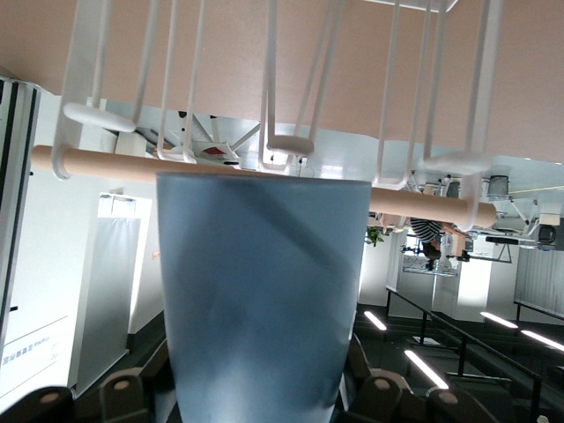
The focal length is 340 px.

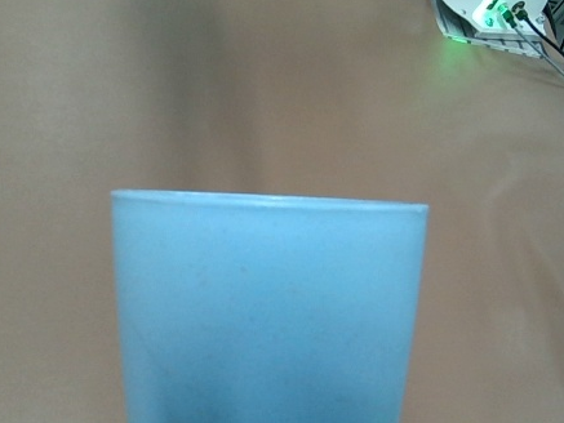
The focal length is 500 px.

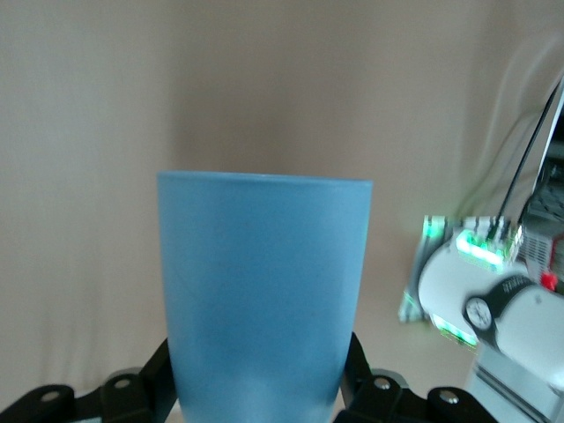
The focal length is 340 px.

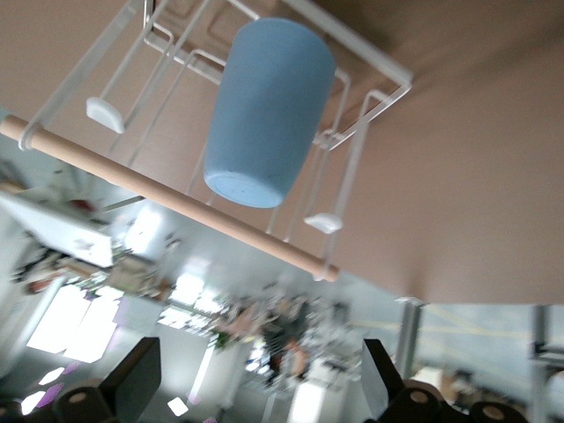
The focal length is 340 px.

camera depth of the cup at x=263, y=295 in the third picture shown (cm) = 9.6
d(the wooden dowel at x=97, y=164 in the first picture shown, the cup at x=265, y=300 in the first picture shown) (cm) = 12.6
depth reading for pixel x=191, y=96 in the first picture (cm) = 48.9
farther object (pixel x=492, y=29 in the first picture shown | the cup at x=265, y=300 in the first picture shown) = pixel x=492, y=29 in the first picture shown
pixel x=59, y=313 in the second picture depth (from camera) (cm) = 45.2
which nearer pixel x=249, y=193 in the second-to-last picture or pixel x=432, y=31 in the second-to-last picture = pixel x=249, y=193 in the second-to-last picture
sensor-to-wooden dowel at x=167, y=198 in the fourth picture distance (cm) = 23.3
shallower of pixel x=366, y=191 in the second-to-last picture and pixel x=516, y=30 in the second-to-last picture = pixel x=366, y=191 in the second-to-last picture
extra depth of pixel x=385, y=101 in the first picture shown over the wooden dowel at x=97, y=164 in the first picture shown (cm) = 25.7
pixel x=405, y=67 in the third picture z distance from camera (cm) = 46.0
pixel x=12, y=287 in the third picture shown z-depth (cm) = 35.1
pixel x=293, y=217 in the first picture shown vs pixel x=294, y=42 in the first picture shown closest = pixel x=293, y=217 in the first picture shown
